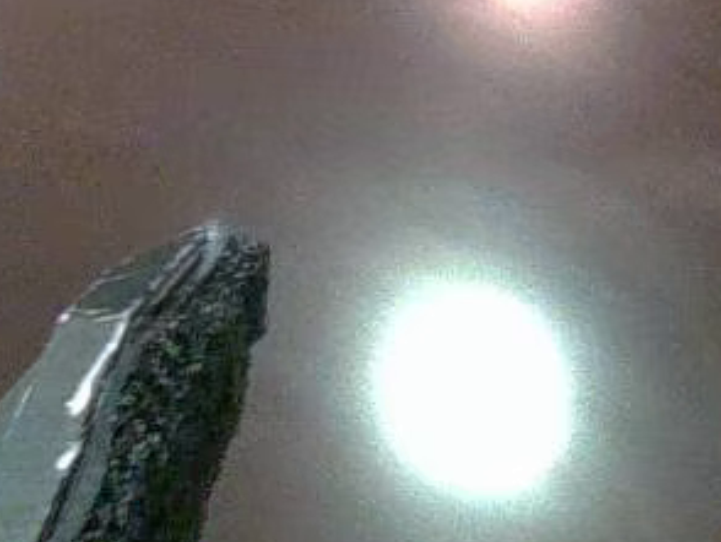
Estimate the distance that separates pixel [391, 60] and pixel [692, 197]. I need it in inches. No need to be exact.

Around 4 in.

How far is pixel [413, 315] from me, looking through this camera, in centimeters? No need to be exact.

Around 24 cm.

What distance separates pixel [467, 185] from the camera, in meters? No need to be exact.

Around 0.25 m.

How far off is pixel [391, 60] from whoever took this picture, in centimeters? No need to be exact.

Around 28 cm.

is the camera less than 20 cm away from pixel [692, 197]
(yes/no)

No.

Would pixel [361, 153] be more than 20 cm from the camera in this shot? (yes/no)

Yes.

